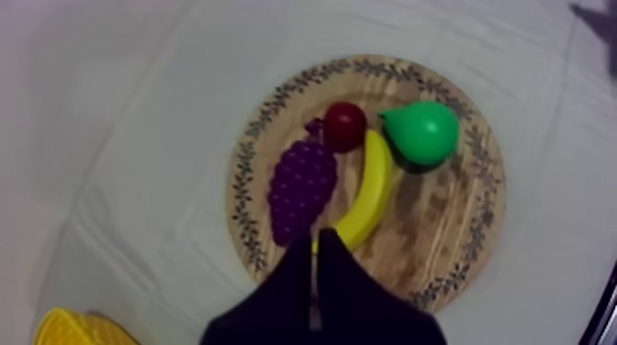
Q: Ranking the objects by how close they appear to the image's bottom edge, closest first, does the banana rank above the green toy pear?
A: yes
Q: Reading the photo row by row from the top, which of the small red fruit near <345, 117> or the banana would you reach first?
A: the small red fruit
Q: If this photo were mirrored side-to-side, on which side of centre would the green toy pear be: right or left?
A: left
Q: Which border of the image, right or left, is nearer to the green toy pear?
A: right
